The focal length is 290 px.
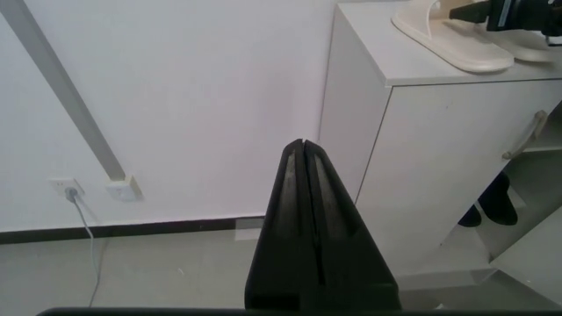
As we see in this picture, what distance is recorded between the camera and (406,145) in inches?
15.33

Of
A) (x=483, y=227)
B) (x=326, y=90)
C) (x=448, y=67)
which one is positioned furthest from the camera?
(x=483, y=227)

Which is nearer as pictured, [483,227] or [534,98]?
[534,98]

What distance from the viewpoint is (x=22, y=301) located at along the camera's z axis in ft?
2.828

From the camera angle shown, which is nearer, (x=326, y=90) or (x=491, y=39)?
(x=491, y=39)

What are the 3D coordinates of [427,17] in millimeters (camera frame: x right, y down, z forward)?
(195, -189, 382)

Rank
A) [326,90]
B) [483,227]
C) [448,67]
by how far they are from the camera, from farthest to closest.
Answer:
[483,227]
[326,90]
[448,67]

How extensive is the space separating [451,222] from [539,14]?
396mm

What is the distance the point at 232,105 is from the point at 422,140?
1.352ft

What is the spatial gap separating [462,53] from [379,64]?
93 millimetres

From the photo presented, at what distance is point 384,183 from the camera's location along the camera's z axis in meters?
0.446

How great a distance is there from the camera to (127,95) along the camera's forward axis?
24.27 inches

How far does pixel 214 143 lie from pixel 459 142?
0.529 m

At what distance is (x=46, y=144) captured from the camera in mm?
696

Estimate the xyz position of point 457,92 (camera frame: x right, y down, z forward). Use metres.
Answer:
(0.206, -0.079, 0.335)

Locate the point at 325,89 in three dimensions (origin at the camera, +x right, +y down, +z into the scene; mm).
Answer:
(98, -154, 626)

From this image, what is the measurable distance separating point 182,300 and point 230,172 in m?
0.417

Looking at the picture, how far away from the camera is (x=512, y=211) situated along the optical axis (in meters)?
0.657

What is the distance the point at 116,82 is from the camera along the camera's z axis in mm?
595

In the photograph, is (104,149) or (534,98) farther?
(104,149)

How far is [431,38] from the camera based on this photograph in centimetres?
35.9

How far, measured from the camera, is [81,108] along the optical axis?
2.032ft

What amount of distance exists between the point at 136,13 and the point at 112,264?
782 mm
